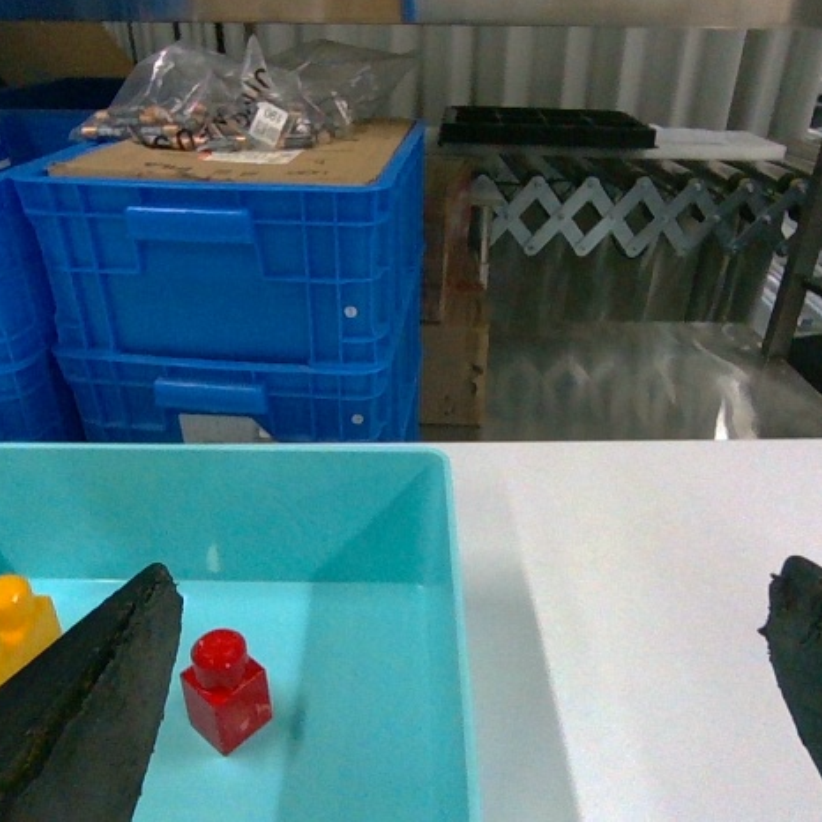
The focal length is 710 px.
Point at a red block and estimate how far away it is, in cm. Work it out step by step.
Pixel: (224, 680)
Edges: (189, 716), (257, 661)
Apparent size = √((257 - 189)² + (716 - 661)²) = 87 px
Actual size ≈ 4.3 cm
Distance from the camera = focal length × actual size / apparent size = 710 × 4.3 / 87 = 35.1 cm
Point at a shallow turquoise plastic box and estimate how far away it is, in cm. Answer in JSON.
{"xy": [318, 552], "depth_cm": 44.1}
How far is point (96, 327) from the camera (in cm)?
64.4
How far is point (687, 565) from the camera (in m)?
0.486
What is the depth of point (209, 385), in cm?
64.7
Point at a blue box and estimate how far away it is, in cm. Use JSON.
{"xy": [267, 274], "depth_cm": 59.9}
